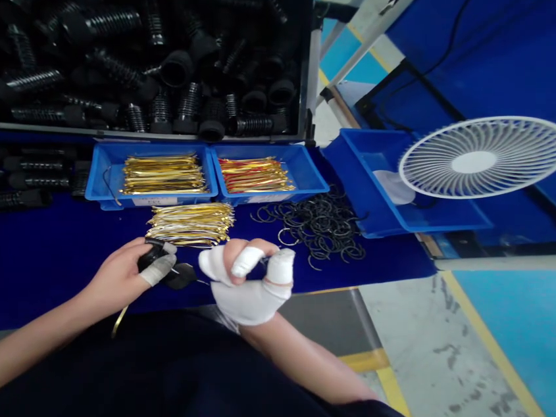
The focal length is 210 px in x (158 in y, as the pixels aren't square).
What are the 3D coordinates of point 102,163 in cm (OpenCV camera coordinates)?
(-28.8, -10.4, 27.3)

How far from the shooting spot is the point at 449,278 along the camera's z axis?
2.199 m

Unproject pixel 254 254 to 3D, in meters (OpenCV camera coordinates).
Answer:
(-0.022, 0.059, 0.201)

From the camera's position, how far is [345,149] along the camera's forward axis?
0.503 metres

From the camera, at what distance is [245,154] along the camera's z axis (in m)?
0.425

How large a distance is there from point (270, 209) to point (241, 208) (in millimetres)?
57

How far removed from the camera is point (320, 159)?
0.544 meters

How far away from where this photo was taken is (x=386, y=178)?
55.5 centimetres

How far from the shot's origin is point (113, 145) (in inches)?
11.34

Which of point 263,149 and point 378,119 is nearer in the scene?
point 263,149

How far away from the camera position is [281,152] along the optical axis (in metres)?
0.464

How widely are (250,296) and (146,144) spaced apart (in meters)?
0.352

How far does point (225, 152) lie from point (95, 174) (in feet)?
0.796

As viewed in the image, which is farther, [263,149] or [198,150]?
[263,149]

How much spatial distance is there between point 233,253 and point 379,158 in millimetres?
584

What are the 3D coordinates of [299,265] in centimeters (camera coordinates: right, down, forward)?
(3.4, 13.4, 39.9)

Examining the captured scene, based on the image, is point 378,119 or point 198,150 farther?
point 378,119

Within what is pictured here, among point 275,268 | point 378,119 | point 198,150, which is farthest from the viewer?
point 378,119

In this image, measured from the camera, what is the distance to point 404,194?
553 millimetres

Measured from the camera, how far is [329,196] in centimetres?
49.1

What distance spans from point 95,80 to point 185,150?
18.0cm

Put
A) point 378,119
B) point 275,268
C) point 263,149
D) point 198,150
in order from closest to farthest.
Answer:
point 275,268, point 198,150, point 263,149, point 378,119

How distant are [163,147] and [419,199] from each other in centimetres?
55.1
